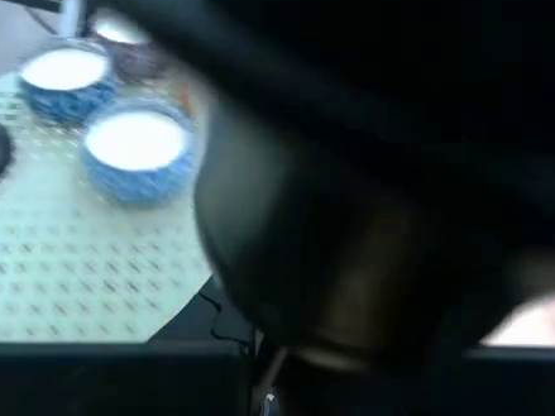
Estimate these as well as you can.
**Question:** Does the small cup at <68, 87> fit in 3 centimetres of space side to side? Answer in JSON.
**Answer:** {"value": false}

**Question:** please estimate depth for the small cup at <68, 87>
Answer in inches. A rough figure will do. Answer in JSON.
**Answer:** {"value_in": 10}

